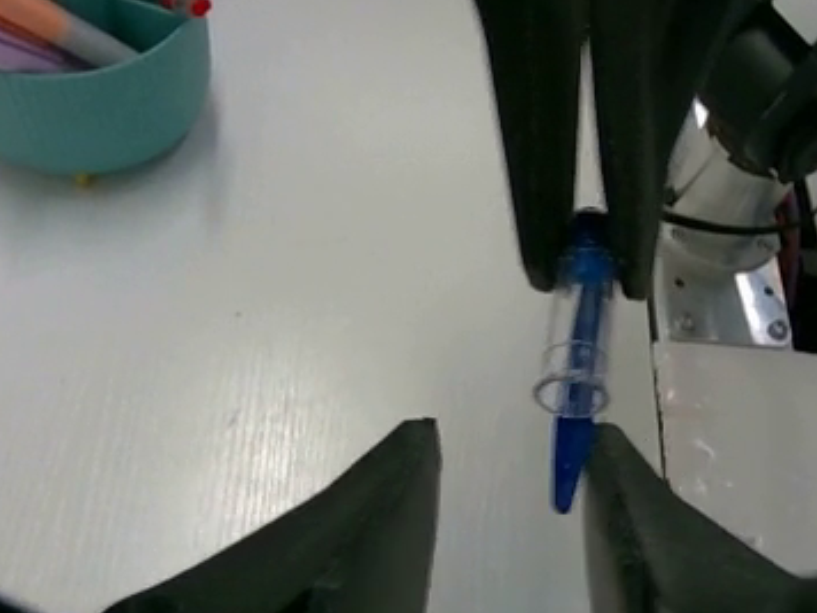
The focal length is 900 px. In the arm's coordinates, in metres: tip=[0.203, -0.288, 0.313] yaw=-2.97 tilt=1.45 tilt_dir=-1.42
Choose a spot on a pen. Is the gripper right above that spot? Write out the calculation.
Pen: pixel (577, 354)
Going straight down, the gripper lands at: (502, 443)
Gap right in the image ≈ 0.009 m
Gap up in the image ≈ 0.004 m
Image right, in the arm's axes = (cos(yaw), sin(yaw)) = (cos(-2.97), sin(-2.97)) = (-0.985, -0.171)
Image up, in the arm's axes = (-sin(yaw), cos(yaw)) = (0.171, -0.985)
Move = gap right × image right + gap up × image up = 0.009 × (-0.985, -0.171) + 0.004 × (0.171, -0.985) = (-0.008, -0.005) m
Target = tip + move = (0.203, -0.288) + (-0.008, -0.005) = (0.195, -0.293) m
Length of the move = √((-0.008)² + (-0.005)²) = 0.009 m
Lined up (within 0.02 m)? 0.009 < 0.02, so yes
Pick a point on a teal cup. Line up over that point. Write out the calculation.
Teal cup: pixel (53, 67)
Going straight down, the gripper lands at: (502, 443)
Gap right in the image ≈ -0.204 m
Gap up in the image ≈ 0.286 m
Image right, in the arm's axes = (cos(yaw), sin(yaw)) = (cos(-2.97), sin(-2.97)) = (-0.985, -0.171)
Image up, in the arm's axes = (-sin(yaw), cos(yaw)) = (0.171, -0.985)
Move = gap right × image right + gap up × image up = -0.204 × (-0.985, -0.171) + 0.286 × (0.171, -0.985) = (0.250, -0.247) m
Target = tip + move = (0.203, -0.288) + (0.250, -0.247) = (0.453, -0.535) m
Length of the move = √(0.250² + (-0.247)²) = 0.351 m
Already lined up (within 0.02 m)? 0.351 ≥ 0.02, so no
